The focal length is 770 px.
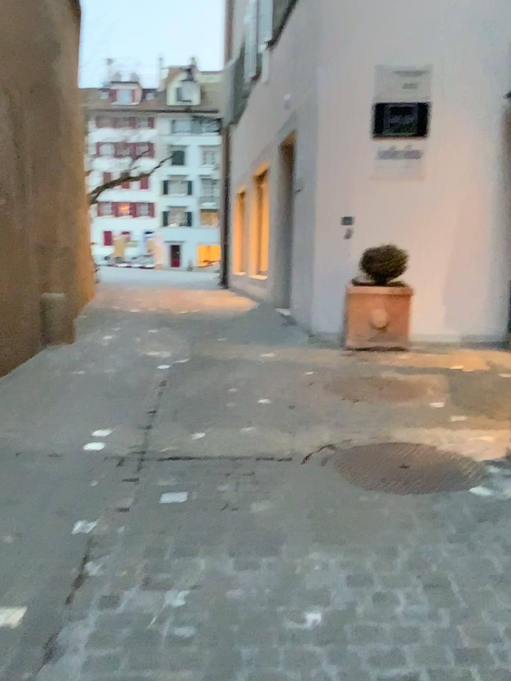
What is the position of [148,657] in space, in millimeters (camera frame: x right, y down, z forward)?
(-285, 846, 1991)

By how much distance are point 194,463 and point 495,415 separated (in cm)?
184

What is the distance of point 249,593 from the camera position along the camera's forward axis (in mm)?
2327

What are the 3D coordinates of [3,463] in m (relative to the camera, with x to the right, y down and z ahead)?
(-1.13, 0.55, 3.36)

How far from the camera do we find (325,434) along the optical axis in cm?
393

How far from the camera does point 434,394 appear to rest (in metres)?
4.80

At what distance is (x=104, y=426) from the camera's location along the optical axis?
4025mm

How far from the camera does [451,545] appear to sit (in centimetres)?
266

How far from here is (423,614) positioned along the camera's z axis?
7.22ft

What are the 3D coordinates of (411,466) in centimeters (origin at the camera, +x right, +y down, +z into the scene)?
(71, 57, 346)

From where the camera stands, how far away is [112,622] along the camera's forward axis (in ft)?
7.11

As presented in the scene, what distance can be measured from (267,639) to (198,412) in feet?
7.56

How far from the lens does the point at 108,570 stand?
2468 mm

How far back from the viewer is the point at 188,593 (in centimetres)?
233
